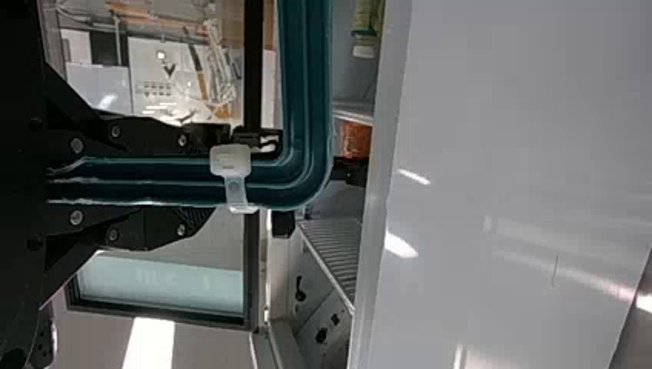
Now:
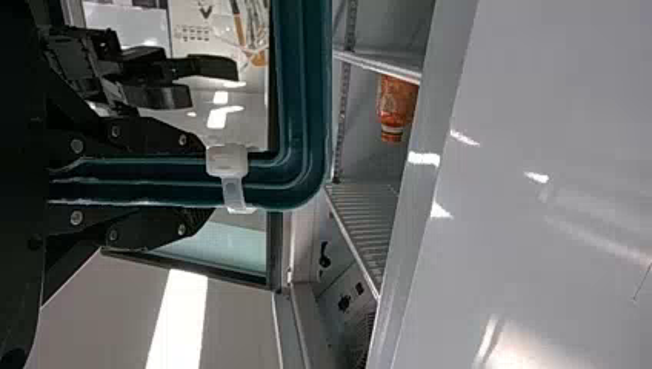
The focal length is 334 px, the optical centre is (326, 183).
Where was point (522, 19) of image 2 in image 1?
[434, 79]
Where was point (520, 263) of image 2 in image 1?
[460, 256]
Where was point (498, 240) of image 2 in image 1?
[441, 237]
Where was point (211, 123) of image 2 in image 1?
hidden
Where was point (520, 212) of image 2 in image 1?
[453, 214]
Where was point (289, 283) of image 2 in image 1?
[267, 322]
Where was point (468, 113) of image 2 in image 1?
[406, 141]
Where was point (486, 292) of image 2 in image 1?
[438, 282]
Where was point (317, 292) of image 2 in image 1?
[294, 328]
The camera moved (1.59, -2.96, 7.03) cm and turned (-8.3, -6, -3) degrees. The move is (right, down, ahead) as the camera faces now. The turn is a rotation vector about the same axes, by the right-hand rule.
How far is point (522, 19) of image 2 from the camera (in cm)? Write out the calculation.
Match in image 1: (434, 79)
Lens distortion: small
Corrected for the turn = (434, 79) rotated by (8.3, 6, 3) degrees = (489, 25)
Disparity in x = 489 − 522 = -33 px
Pixels from centre = 489 − 326 = 163 px
Depth = (focal length × move right − pixels from centre × move ahead) ÷ disparity = (334 × 1.59 − 163 × 7.03) ÷ (-33) = (531.06 − 1145.89) ÷ (-33) = -614.83 ÷ (-33) = 18.6 cm
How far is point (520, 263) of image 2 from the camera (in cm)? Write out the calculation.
Match in image 1: (460, 256)
Lens distortion: small
Corrected for the turn = (460, 256) rotated by (8.3, 6, 3) degrees = (496, 217)
Disparity in y = 217 − 263 = -46 px
Pixels from centre = 217 − 183 = 34 px
Depth = (focal length × move down − pixels from centre × move ahead) ÷ disparity = (334 × (-2.96) − 34 × 7.03) ÷ (-46) = (-988.64 − 239.02) ÷ (-46) = -1227.66 ÷ (-46) = 26.7 cm
